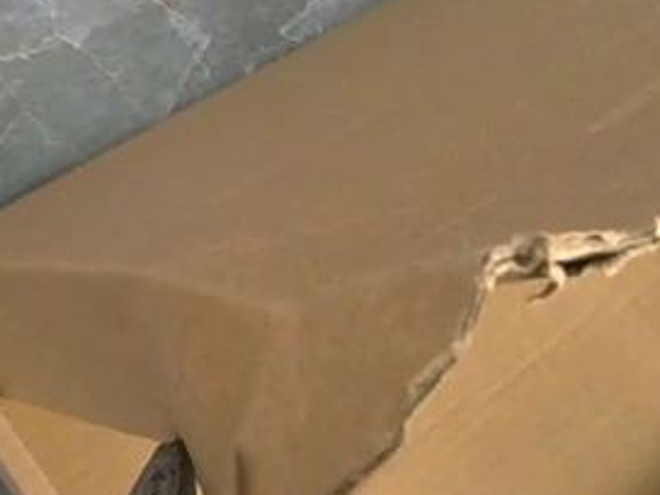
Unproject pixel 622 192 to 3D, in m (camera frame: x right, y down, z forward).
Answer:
(0.026, -0.005, 0.097)

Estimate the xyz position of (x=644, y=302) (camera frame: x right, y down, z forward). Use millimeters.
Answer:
(82, 15, 287)

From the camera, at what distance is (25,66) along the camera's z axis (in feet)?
0.769

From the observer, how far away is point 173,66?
255 millimetres

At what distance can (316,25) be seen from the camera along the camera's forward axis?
279 mm

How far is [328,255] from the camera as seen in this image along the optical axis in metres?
0.109

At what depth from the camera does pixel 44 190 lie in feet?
0.709

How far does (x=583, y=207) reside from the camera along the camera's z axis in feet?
0.316

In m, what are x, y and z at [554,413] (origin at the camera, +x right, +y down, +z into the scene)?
(0.055, 0.042, 0.266)

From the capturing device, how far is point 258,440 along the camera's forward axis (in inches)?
4.13

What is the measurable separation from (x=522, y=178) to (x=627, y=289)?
0.184 metres

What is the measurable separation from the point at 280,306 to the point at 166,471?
3.7 cm

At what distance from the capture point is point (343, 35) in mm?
259

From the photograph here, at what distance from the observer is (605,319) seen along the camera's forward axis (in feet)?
0.911

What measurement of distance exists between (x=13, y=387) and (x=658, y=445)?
0.176 metres
